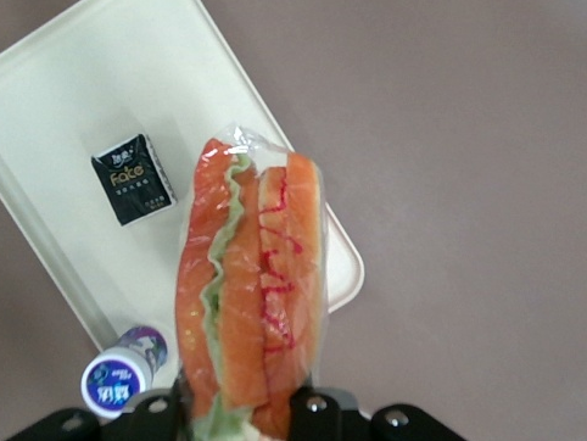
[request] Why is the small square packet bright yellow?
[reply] The small square packet is actually black, with light and gold-coloured lettering.
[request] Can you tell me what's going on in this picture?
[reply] A pale tray lies on a plain greyish-brown surface, with a small black packet and a white-lidded container with a purple label on it. A toy-like sandwich in clear wrapping, with orange pieces, a wavy green layer and a red squiggle, overlaps the tray's edge. Black gripper parts show along the bottom, on either side of the sandwich.
[request] which is deeper the sandwich located at (249, 300) or point (93, 423)
[reply] The sandwich located at (249, 300).
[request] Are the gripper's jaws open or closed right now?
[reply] The gripper is open, with its black jaws spread apart at the bottom of the view.
